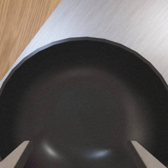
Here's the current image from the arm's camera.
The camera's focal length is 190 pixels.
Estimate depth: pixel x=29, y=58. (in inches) That's 7.0 inches.
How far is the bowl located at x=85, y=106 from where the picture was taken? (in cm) The depth is 23.5 centimetres.
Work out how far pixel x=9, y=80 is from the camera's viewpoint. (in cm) About 18.4 centimetres.
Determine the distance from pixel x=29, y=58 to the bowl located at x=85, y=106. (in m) That's roughly 0.095 metres.
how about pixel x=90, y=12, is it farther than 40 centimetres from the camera no
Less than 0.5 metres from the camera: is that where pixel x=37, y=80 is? yes
